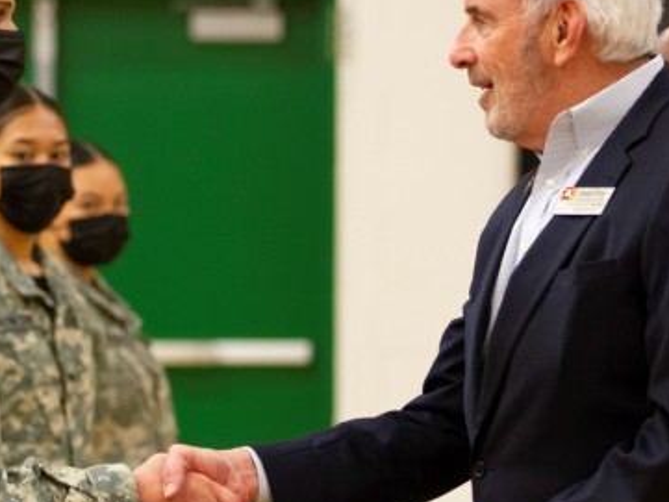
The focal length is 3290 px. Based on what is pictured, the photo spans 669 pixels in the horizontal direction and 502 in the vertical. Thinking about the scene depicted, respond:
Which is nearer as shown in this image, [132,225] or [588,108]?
[588,108]

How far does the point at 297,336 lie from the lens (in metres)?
12.4

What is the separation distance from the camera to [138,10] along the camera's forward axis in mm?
12328

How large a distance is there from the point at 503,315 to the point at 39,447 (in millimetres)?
3376

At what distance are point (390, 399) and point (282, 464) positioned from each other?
609 cm

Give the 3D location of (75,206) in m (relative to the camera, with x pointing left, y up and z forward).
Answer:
(0.79, 0.14, 9.96)

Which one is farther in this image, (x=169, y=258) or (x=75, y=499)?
(x=169, y=258)

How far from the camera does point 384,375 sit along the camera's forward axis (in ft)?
38.9

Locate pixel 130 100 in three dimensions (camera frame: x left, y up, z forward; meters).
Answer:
(0.77, 0.57, 12.39)

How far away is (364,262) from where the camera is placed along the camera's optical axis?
11910 mm

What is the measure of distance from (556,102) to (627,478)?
811mm

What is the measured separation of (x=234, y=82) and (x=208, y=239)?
605 mm

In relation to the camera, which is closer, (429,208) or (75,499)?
(75,499)

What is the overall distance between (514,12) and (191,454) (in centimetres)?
113

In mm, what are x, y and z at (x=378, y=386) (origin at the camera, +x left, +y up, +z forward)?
(-160, -488, 11863)

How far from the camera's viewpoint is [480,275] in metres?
5.39

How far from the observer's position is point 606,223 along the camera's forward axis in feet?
15.9

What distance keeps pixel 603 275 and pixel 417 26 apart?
7.05 meters

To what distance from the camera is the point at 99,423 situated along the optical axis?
356 inches

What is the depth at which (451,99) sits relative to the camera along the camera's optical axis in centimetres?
1174

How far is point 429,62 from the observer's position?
11750 millimetres

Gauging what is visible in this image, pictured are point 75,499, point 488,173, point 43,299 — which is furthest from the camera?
point 488,173

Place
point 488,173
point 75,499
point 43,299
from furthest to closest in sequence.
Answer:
point 488,173, point 43,299, point 75,499
